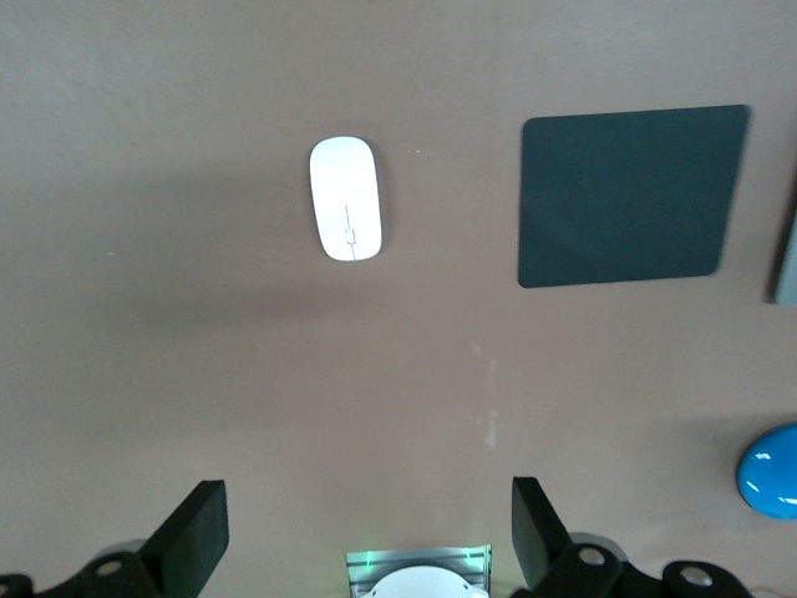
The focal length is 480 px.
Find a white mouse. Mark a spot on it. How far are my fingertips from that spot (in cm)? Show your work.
Where the fingertips would meet: at (372, 486), depth ≈ 16.4 cm
White mouse: at (344, 186), depth ≈ 43.1 cm
Forward = object depth − fingertip depth = 43.1 − 16.4 = 26.7 cm
Right of the fingertips ≈ -4.1 cm
Down from the fingertips ≈ -16.8 cm
Total distance = √(forward² + right² + down²) = √(26.7² + (-4.1)² + (-16.8)²) = 31.8 cm
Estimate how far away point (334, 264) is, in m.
0.472
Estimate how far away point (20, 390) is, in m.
0.518
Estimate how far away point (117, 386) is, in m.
0.519
